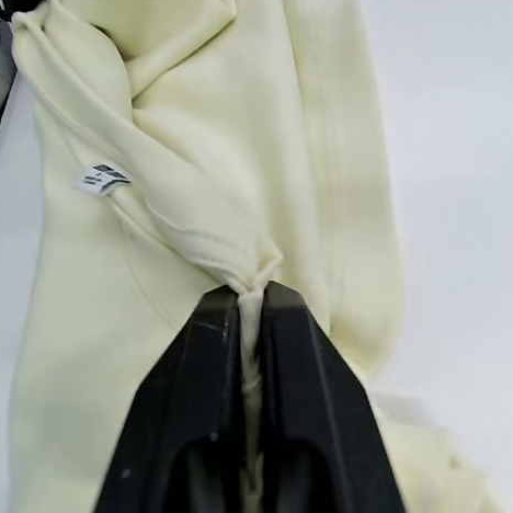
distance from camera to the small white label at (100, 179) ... 11.5 cm
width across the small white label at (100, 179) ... 1.5 cm
